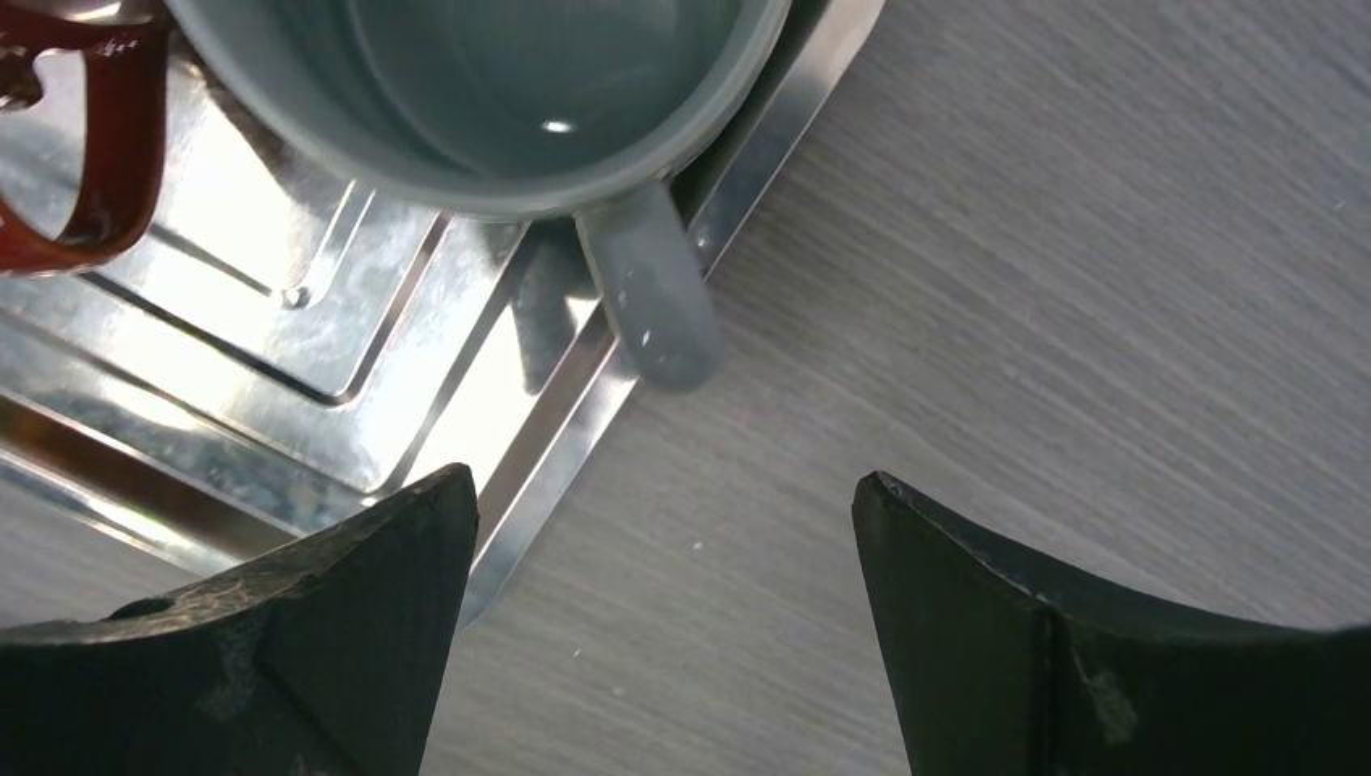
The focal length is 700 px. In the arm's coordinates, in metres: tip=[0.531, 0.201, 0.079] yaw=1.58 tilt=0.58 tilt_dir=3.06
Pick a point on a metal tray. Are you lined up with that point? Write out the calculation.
Metal tray: at (335, 338)
Spot straight below the gripper: (654, 399)
Error right in the image ~ -0.090 m
Error up in the image ~ 0.019 m
Image right, in the arm's axes = (cos(yaw), sin(yaw)) = (cos(1.58), sin(1.58)) = (-0.009, 1.000)
Image up, in the arm's axes = (-sin(yaw), cos(yaw)) = (-1.000, -0.009)
Move = error right * image right + error up * image up = -0.090 * (-0.009, 1.000) + 0.019 * (-1.000, -0.009) = (-0.018, -0.090) m
New position = tip + move = (0.531, 0.201) + (-0.018, -0.090) = (0.513, 0.111) m
Distance to move = sqrt((-0.018)**2 + (-0.090)**2) = 0.092 m
Lined up (within 0.02 m)? 0.092 >= 0.02, so no
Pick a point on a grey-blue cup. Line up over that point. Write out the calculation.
Grey-blue cup: at (506, 109)
Spot straight below the gripper: (654, 399)
Error right in the image ~ -0.037 m
Error up in the image ~ 0.079 m
Image right, in the arm's axes = (cos(yaw), sin(yaw)) = (cos(1.58), sin(1.58)) = (-0.009, 1.000)
Image up, in the arm's axes = (-sin(yaw), cos(yaw)) = (-1.000, -0.009)
Move = error right * image right + error up * image up = -0.037 * (-0.009, 1.000) + 0.079 * (-1.000, -0.009) = (-0.079, -0.038) m
New position = tip + move = (0.531, 0.201) + (-0.079, -0.038) = (0.452, 0.163) m
Distance to move = sqrt((-0.079)**2 + (-0.038)**2) = 0.088 m
Lined up before the move (within 0.02 m)? 0.088 >= 0.02, so no
